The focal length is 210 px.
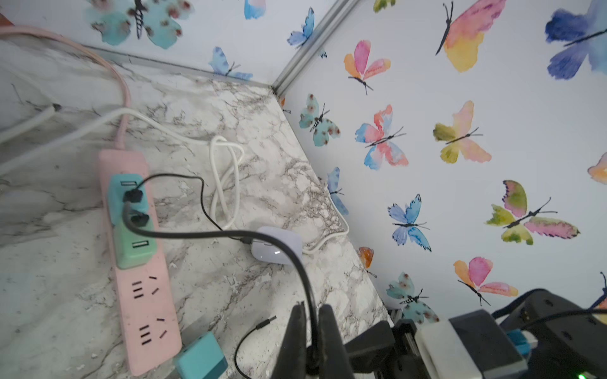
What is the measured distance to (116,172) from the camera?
0.817 ft

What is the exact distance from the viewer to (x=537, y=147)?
40.5 centimetres

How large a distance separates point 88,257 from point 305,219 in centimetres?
35.6

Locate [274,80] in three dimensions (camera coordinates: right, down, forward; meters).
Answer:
(-0.095, -0.320, 0.643)

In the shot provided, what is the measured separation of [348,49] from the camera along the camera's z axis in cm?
55.3

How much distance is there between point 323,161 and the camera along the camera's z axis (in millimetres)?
668

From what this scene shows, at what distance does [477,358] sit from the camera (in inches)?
4.46

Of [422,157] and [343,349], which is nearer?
[343,349]

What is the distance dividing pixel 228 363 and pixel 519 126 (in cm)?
62.7

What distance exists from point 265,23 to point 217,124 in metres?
0.237

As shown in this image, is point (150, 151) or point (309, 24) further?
point (309, 24)

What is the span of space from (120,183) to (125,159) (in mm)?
73

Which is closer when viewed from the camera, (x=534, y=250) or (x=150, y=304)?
(x=150, y=304)

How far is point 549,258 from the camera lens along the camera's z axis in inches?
16.90

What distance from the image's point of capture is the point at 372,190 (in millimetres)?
602

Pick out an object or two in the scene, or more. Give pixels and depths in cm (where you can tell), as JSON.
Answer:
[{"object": "lilac mouse", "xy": [267, 253], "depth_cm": 35.8}, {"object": "black cable", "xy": [203, 234]}]

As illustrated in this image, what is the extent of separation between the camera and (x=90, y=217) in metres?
0.237

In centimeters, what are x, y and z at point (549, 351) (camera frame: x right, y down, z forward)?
(17.3, 10.5, 15.0)
